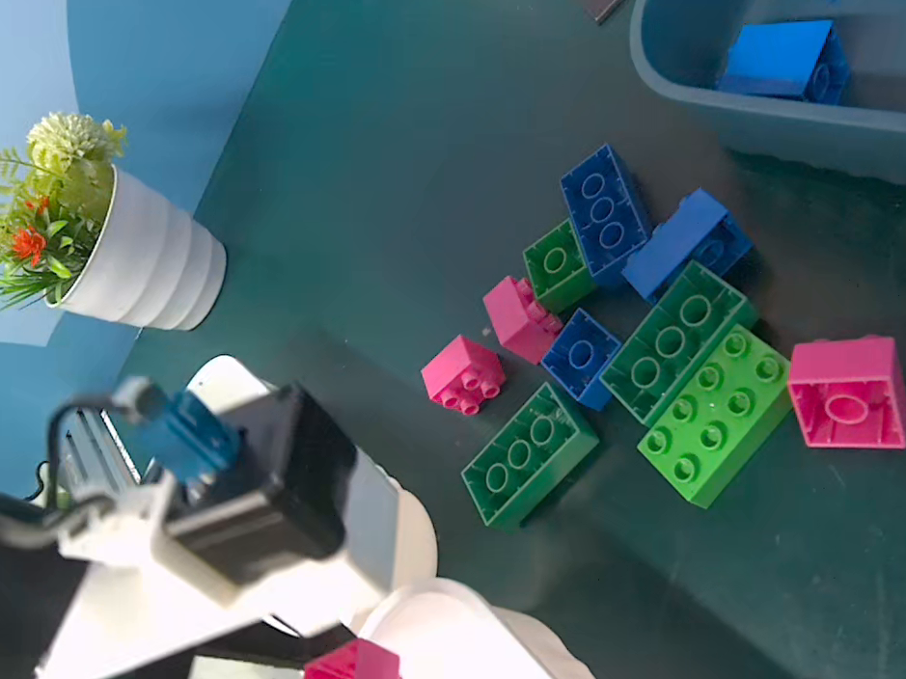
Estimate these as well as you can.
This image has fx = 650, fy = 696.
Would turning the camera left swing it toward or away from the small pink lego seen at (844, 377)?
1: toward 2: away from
2
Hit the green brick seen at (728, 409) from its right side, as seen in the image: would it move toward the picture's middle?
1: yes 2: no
1
